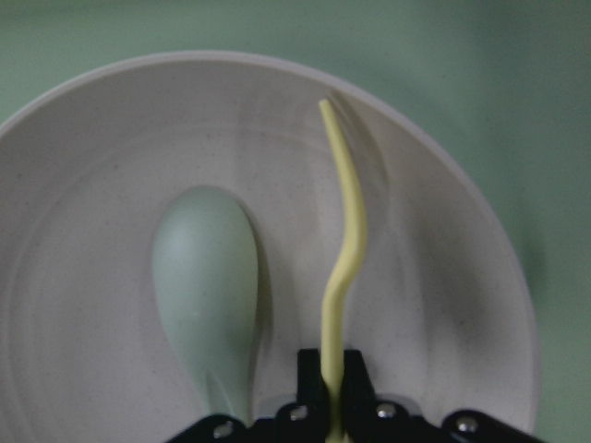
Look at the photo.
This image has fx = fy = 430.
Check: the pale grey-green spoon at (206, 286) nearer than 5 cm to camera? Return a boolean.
false

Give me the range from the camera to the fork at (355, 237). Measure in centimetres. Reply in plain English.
The range from the camera to the fork at (355, 237) is 14.5 cm.

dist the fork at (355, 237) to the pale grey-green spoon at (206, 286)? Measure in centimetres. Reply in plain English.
The direct distance between the fork at (355, 237) and the pale grey-green spoon at (206, 286) works out to 5.1 cm.

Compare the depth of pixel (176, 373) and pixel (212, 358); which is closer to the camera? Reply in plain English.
From the camera's viewpoint, the closer of pixel (176, 373) and pixel (212, 358) is pixel (212, 358).

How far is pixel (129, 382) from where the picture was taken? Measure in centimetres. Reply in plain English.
Pixel (129, 382) has a depth from the camera of 16.0 cm.

